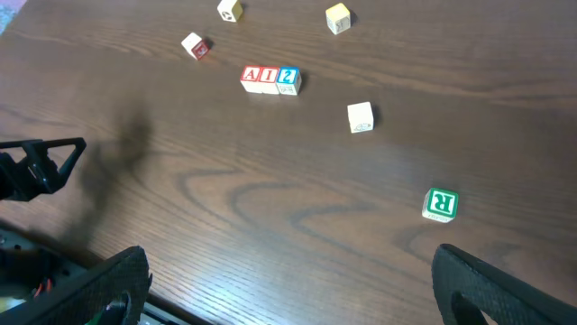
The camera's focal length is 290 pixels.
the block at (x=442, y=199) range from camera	332mm.
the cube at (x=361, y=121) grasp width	31mm.
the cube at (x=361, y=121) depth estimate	391mm.
